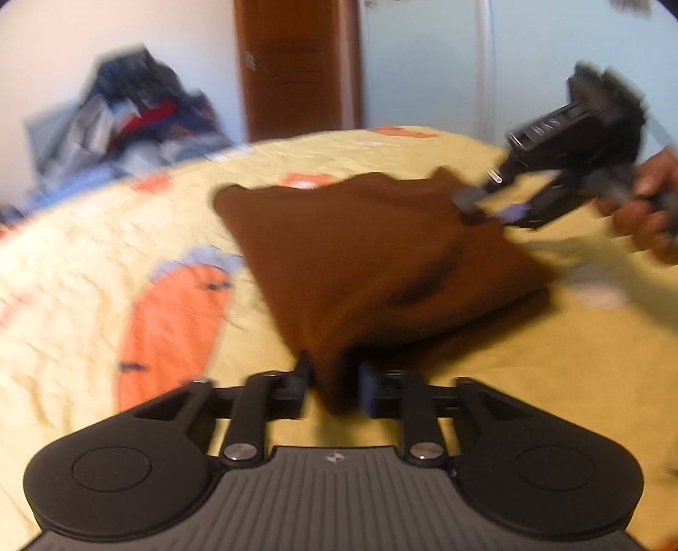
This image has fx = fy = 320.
Q: Judging from the image, how far is the yellow carrot-print bedspread located at (126,237) from the brown door located at (296,68)? Use centimetres. Digits only.
A: 253.4
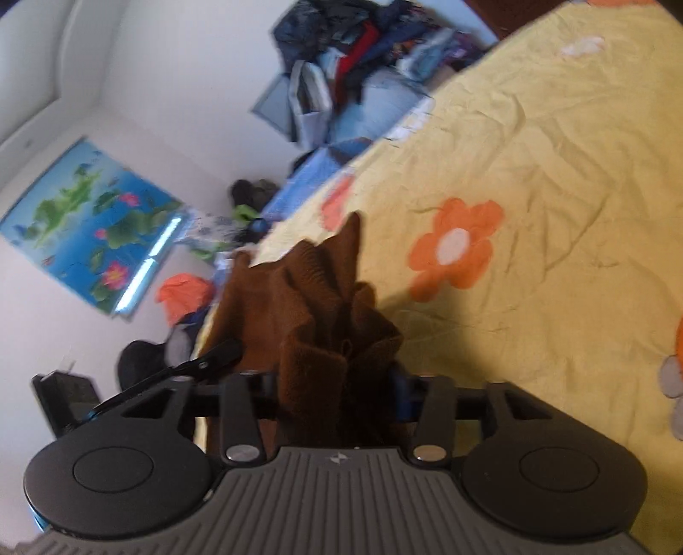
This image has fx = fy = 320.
Q: Judging from the image, how far is the spot at pixel (434,252) from the bedsheet located at (534,171)? Use centimetres. Digits only.
A: 10.6
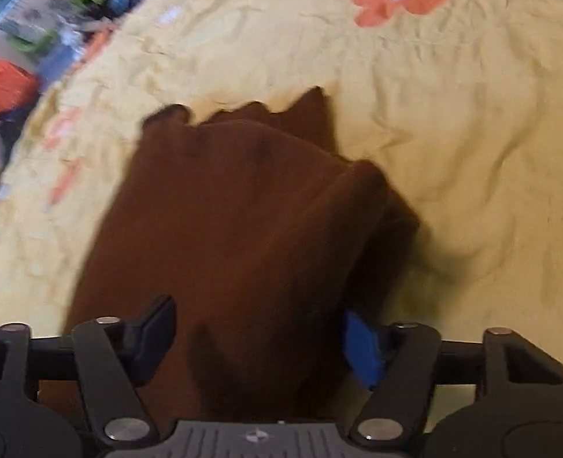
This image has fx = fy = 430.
Q: Judging from the image, how far is the spot at pixel (522,24) from the bedspread located at (521,140)? Use centimetres. Digits only.
A: 8.2
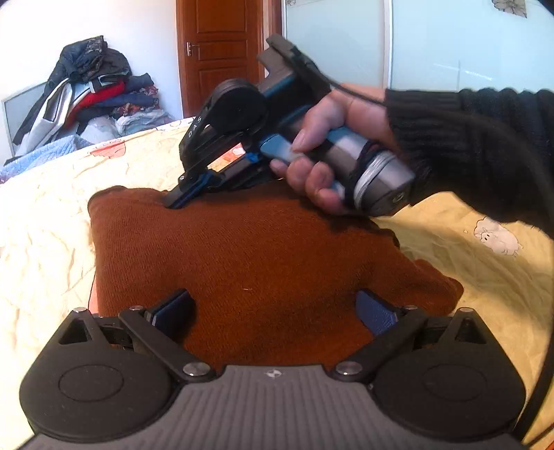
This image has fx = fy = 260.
Q: Judging from the image, how far is the wooden door located at (222,52) from the brown knitted garment located at (256,263)? Use centimetres. Digits only.
A: 269.9
